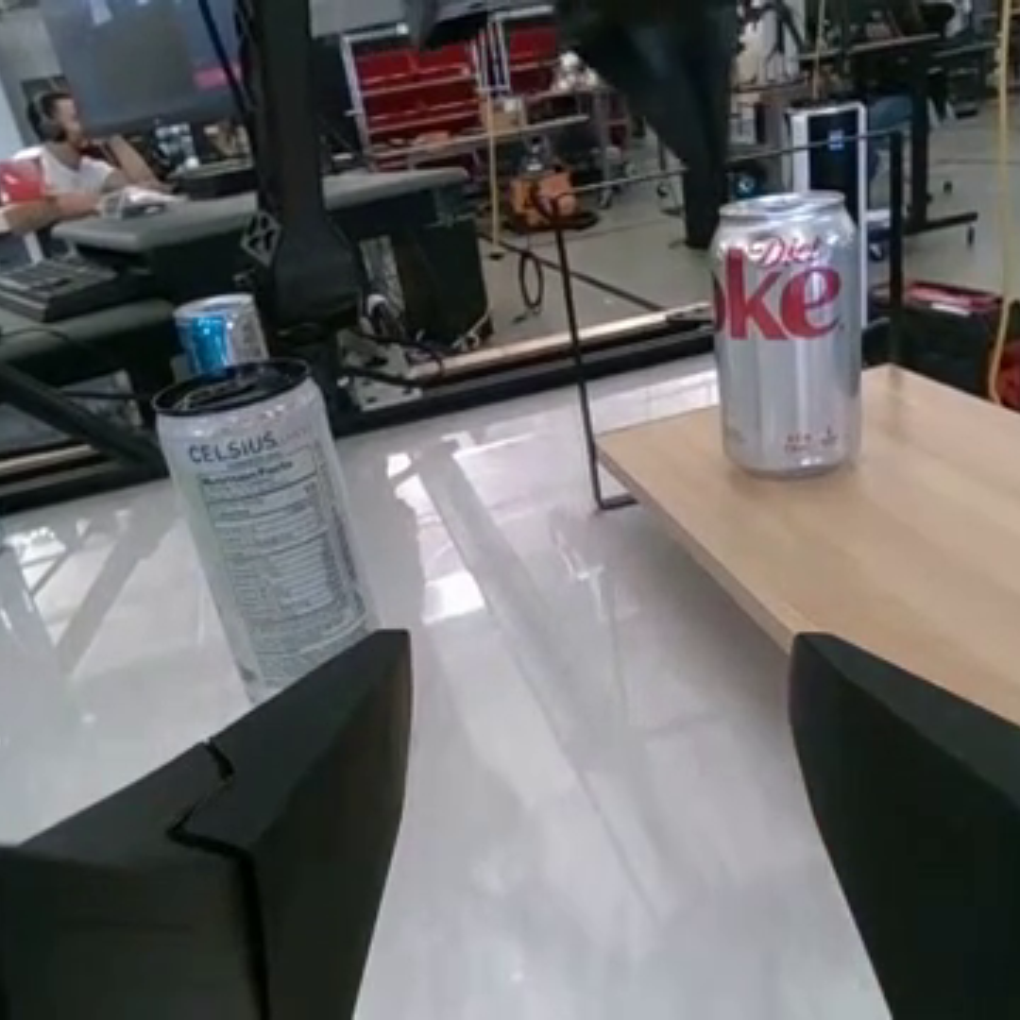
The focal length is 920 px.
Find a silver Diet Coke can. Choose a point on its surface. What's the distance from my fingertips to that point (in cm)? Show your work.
Where the fingertips would meet: at (609, 674), depth ≈ 10.9 cm
Silver Diet Coke can: at (783, 324), depth ≈ 41.5 cm
Ahead = object depth - fingertip depth = 41.5 - 10.9 = 30.6 cm
Right of the fingertips ≈ 10.8 cm
Down from the fingertips ≈ -10.6 cm
Total distance = √(ahead² + right² + down²) = √(30.6² + 10.8² + (-10.6)²) = 34.1 cm
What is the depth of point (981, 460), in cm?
42.0
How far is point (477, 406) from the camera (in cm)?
75.4
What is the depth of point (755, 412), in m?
0.437
